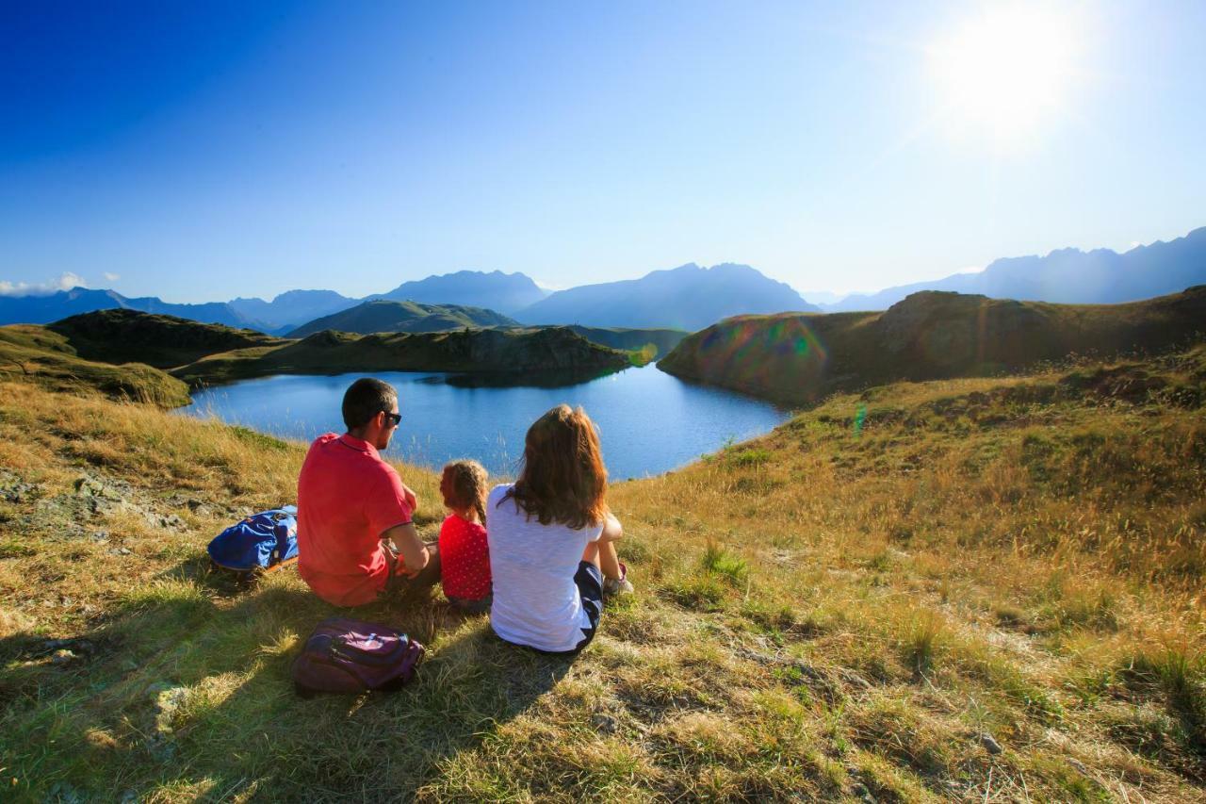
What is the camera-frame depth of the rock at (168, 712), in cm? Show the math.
Opposite edges: (167, 684), (167, 734)
Real size across the view ≈ 31.6 cm
Size in the image = 734 - 684 = 50 px
Focal length ≈ 470 px
Distance from the camera = focal length * real size / size in the image = 470 * 31.6 / 50 = 297.0 cm
